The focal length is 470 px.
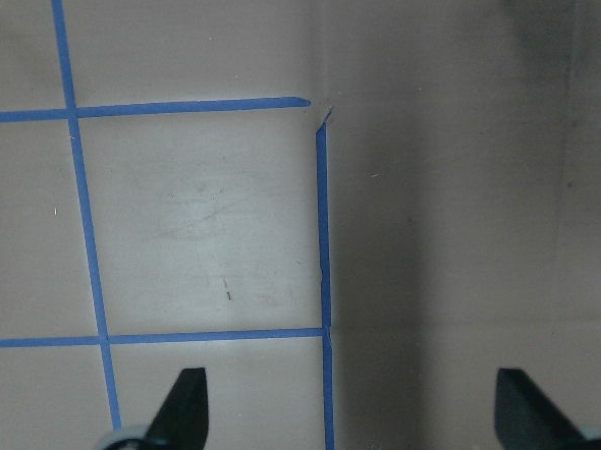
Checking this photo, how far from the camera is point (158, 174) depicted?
18.24 inches

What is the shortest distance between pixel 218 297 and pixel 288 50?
255mm

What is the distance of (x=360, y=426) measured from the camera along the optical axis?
519mm

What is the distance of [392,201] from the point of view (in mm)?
467

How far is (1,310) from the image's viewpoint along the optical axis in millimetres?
494

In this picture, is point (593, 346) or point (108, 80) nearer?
point (108, 80)

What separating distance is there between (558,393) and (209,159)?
449 millimetres

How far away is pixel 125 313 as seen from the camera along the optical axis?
494mm

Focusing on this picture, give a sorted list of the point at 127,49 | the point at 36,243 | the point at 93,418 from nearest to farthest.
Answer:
the point at 127,49 < the point at 36,243 < the point at 93,418

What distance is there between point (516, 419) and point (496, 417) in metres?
0.018

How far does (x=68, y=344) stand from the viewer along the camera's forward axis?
501 millimetres

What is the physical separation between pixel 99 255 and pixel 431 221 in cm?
33.8

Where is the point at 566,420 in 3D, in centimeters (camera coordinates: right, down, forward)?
(6.6, 4.9, 11.6)

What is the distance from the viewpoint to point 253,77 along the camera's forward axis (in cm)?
44.4

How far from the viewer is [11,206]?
1.544ft

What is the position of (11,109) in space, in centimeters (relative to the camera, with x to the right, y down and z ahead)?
(-27.6, -11.1, 45.1)

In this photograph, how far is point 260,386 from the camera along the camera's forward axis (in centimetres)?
51.0

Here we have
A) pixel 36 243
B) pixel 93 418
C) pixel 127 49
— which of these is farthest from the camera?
pixel 93 418

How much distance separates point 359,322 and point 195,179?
223 millimetres

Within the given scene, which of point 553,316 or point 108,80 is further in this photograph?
point 553,316

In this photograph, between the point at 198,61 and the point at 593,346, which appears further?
the point at 593,346

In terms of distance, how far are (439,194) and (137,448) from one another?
1.334 feet

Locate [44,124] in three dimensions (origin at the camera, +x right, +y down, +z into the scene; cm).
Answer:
(-24.6, -9.6, 45.4)
